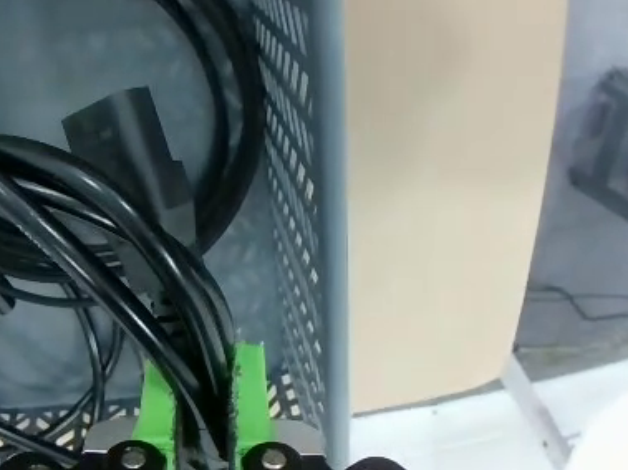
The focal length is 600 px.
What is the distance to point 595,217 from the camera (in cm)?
146.7

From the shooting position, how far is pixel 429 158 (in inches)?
12.63

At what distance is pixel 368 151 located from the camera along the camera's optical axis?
311 millimetres

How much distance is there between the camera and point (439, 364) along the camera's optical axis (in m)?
0.404

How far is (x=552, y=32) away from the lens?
0.296 metres

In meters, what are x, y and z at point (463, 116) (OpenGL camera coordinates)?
(0.080, 0.063, -0.312)

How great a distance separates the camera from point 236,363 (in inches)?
5.15

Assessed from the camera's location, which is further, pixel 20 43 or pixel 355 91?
pixel 355 91

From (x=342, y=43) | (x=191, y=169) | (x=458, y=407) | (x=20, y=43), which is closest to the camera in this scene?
(x=342, y=43)

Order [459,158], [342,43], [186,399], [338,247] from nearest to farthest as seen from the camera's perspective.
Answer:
[186,399], [342,43], [338,247], [459,158]

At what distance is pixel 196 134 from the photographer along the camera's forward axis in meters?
0.283

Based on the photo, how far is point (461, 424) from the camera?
1.526 metres

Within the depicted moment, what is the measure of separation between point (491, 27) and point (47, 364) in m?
0.317

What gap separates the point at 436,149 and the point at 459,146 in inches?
0.54

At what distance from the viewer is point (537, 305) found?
1.578 m

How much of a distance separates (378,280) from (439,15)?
15.6cm

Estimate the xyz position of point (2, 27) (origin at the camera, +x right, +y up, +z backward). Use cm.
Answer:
(-14.0, 9.3, -23.6)

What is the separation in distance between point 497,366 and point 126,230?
356mm

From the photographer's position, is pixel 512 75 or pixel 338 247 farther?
pixel 512 75

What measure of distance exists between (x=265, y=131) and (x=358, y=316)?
14.0 cm

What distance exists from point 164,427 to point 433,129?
240 millimetres

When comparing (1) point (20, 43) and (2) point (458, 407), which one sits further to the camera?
(2) point (458, 407)

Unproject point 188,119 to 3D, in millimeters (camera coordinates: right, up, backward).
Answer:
(-59, 54, -278)
